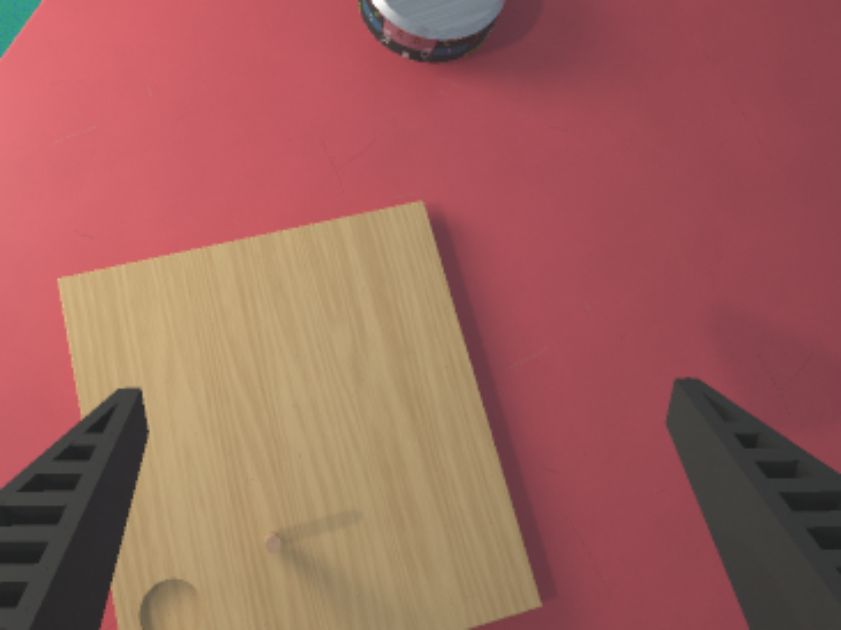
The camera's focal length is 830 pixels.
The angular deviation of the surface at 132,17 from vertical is 90 degrees.
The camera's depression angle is 74 degrees.
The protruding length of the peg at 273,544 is 1.6 inches.
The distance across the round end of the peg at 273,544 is 0.3 inches.
